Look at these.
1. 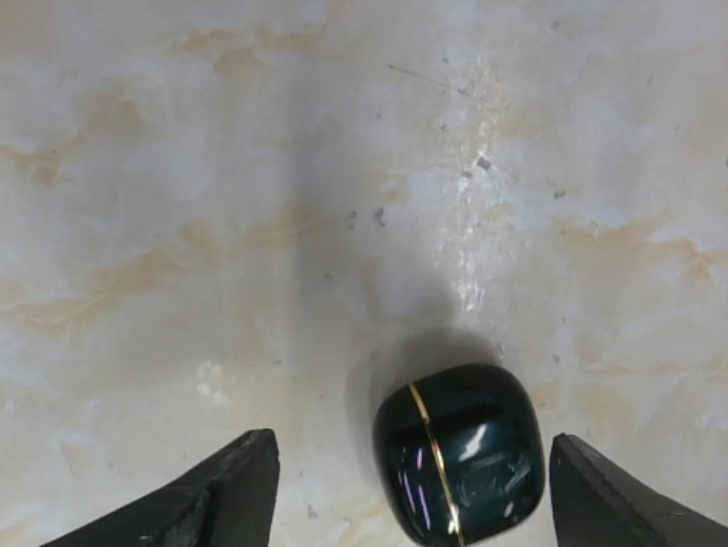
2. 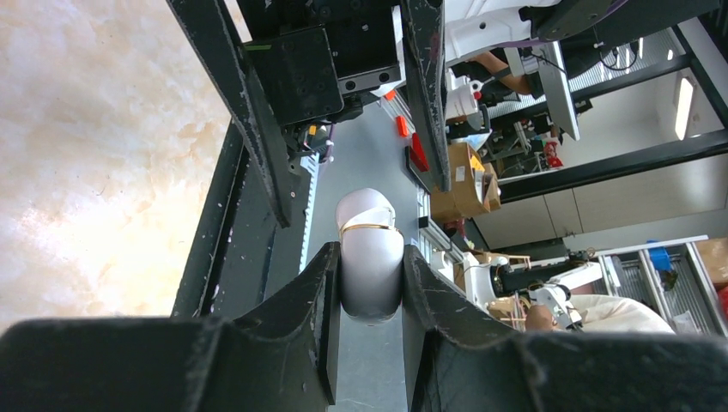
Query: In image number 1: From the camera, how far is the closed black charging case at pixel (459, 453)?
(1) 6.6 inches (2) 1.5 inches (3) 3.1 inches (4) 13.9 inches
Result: (1)
